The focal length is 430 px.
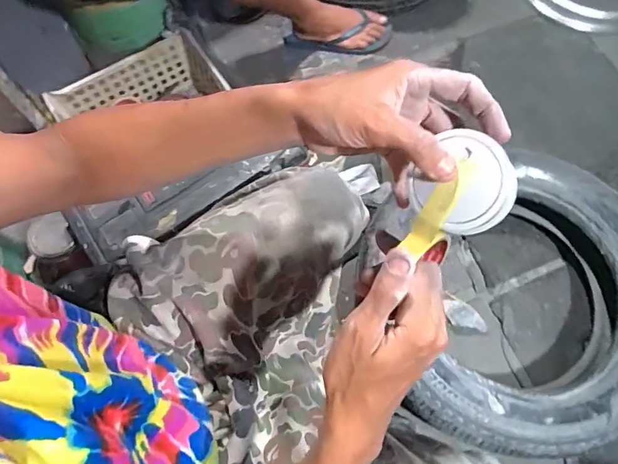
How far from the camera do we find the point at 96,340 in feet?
1.10

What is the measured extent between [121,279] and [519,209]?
0.77 metres

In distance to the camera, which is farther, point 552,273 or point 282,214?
point 552,273

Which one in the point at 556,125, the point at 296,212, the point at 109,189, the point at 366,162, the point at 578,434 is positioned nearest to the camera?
the point at 109,189

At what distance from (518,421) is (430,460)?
12.97 inches

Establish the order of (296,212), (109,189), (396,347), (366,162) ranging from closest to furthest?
(396,347)
(109,189)
(296,212)
(366,162)

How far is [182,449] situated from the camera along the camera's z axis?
0.40 m

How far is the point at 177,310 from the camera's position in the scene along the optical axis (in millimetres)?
480

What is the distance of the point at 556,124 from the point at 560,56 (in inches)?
7.30

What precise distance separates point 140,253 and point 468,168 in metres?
0.39

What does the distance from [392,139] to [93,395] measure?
261 mm

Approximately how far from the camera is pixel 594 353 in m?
0.75

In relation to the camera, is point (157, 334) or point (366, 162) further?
point (366, 162)

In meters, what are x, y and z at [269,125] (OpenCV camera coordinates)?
(-0.029, -0.080, 0.322)

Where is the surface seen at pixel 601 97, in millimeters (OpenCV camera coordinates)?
(730, -336, 1072)

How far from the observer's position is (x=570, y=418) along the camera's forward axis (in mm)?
653

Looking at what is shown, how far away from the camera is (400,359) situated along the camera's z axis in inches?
11.47

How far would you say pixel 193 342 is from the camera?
1.637 ft

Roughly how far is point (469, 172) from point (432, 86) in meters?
0.07

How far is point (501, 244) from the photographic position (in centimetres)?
89.9

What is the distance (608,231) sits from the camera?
776 mm

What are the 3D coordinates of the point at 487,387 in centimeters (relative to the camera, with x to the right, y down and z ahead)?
(28.7, 25.0, 69.0)

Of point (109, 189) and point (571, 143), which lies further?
point (571, 143)
